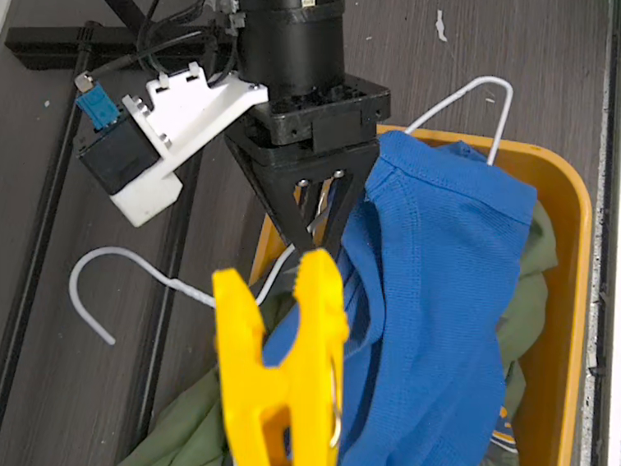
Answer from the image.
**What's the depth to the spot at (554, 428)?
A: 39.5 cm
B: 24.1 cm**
A

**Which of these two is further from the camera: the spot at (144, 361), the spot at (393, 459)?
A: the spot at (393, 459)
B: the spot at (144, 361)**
B

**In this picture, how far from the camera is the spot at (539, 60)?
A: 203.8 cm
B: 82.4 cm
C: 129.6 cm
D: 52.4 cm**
D

